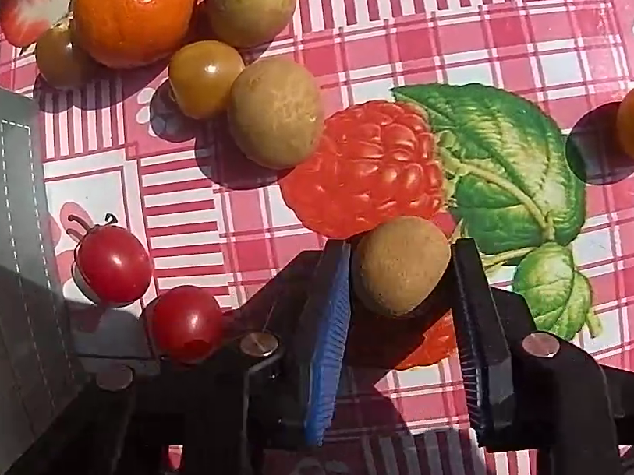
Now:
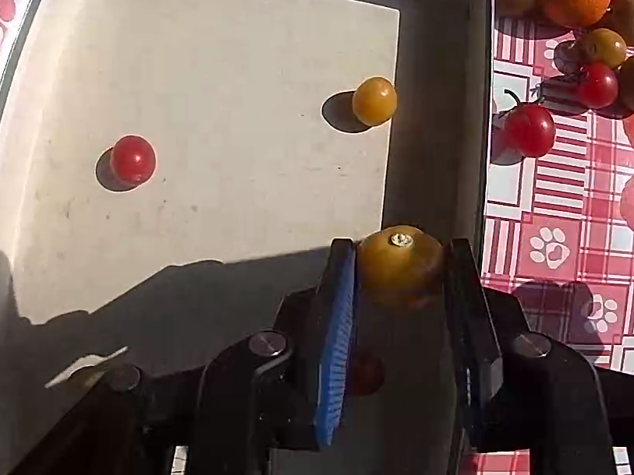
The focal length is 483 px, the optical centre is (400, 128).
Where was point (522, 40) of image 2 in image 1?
[104, 111]
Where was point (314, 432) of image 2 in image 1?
on the gripper
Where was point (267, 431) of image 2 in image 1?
on the gripper
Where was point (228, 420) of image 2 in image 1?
on the gripper
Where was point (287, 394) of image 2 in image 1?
on the gripper
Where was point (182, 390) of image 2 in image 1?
on the gripper
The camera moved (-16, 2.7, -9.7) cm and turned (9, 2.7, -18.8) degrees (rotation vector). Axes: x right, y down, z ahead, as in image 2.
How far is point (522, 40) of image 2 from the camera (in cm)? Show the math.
Match in image 1: (104, 111)
Lens distortion: too large to triangulate
Depth by eye ≈ 23.3 cm
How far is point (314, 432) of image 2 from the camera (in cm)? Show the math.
Match in image 1: it moves with the camera, so can't triangulate
Depth by eye ≈ 6.7 cm
